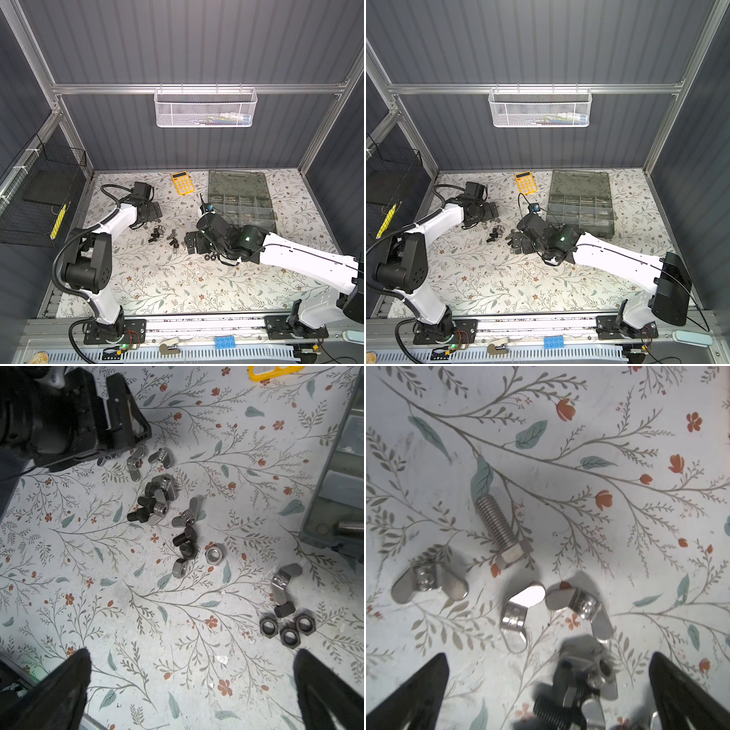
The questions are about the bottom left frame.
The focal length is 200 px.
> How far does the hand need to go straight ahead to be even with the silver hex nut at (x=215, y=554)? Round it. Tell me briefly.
Something like 19 cm.
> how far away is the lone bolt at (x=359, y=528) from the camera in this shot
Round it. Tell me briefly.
Maybe 23 cm.
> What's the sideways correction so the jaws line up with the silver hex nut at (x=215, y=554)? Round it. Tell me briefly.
My estimate is 4 cm to the right.
